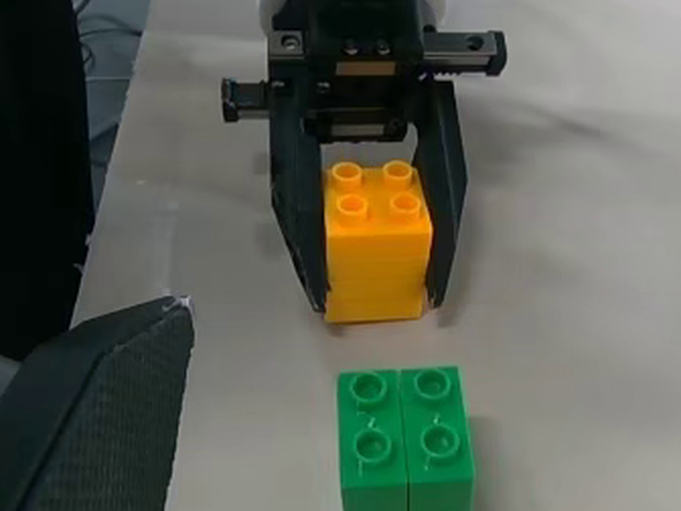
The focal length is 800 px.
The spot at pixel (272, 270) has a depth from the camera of 0.266 m.
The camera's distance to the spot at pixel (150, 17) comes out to 0.377 m.
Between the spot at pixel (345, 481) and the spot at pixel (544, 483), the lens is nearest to the spot at pixel (345, 481).
